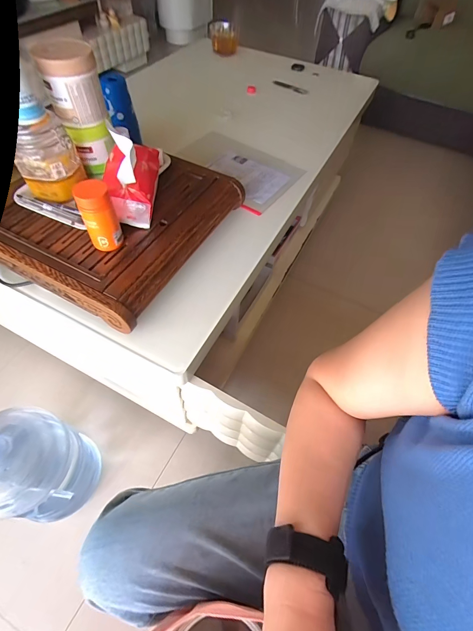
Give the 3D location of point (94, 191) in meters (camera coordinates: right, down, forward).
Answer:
(-0.209, -0.183, 0.472)

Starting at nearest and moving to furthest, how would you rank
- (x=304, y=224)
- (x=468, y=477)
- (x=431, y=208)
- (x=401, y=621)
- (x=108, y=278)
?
(x=468, y=477)
(x=401, y=621)
(x=108, y=278)
(x=304, y=224)
(x=431, y=208)

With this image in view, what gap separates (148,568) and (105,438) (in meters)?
0.565

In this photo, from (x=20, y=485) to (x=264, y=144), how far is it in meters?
1.422

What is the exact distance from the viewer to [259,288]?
1.023 m

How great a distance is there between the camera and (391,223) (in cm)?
157.5

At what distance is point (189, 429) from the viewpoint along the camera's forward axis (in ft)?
2.695

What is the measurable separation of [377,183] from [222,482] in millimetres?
1544

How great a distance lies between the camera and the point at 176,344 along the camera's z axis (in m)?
0.561

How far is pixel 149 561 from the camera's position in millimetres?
373

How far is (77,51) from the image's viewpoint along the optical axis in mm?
509

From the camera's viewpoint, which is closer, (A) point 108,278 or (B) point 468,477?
(B) point 468,477

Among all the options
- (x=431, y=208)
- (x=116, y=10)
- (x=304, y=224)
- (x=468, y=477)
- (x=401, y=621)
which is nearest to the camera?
(x=468, y=477)

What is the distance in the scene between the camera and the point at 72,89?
0.520 meters

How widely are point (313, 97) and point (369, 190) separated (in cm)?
53.6

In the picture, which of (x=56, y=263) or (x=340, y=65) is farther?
(x=340, y=65)

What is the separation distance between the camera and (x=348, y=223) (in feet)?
4.998

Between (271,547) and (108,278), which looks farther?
(108,278)

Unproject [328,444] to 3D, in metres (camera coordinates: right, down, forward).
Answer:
(0.085, 0.119, 0.293)

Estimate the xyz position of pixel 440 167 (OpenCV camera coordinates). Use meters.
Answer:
(0.980, -0.712, 1.533)

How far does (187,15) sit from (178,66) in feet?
4.692

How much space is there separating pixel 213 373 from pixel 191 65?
1.125 meters

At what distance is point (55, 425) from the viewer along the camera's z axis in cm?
66.9
